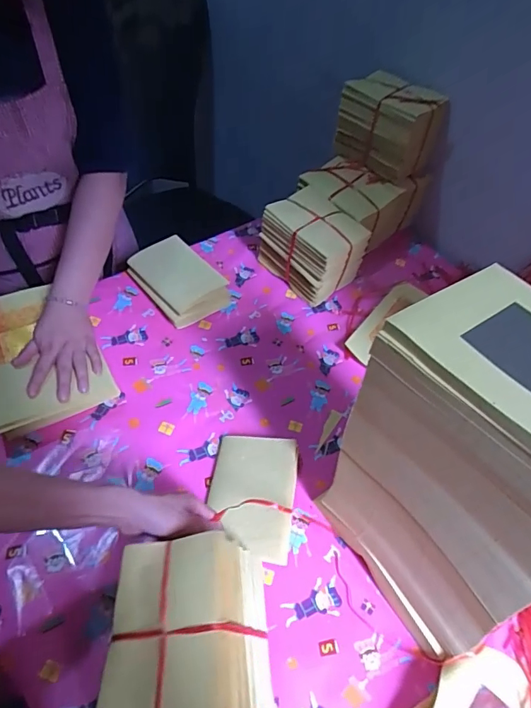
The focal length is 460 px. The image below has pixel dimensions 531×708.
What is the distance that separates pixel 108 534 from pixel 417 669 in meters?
0.411

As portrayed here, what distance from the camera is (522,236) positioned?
0.985 meters

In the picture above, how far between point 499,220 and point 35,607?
41.53 inches

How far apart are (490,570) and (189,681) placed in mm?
283

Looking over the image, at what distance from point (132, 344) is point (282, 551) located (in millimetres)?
408

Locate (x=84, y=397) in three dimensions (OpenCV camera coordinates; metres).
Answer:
(-0.259, 0.063, 0.660)

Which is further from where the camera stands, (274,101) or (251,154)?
(251,154)

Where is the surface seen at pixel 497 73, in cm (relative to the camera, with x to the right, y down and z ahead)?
(37.9, -45.9, 75.5)

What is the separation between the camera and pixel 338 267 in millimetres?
807

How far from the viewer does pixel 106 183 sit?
0.670m

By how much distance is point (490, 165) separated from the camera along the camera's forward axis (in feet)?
2.957

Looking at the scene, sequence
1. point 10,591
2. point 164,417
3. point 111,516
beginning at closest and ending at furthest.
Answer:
point 111,516
point 10,591
point 164,417

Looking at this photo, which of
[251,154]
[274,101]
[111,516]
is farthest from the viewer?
[251,154]

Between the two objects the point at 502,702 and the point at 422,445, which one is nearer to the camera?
the point at 422,445

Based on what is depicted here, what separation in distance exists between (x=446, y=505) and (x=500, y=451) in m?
0.104

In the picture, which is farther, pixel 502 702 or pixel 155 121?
pixel 155 121

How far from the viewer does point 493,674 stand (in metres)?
0.515

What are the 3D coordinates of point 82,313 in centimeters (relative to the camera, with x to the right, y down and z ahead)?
(-27.8, -6.2, 69.9)

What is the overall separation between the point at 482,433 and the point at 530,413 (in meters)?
0.039

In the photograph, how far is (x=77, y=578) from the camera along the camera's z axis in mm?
564

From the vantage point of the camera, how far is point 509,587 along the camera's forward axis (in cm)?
40.8

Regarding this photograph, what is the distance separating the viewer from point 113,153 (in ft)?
4.758

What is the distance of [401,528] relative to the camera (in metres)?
0.514
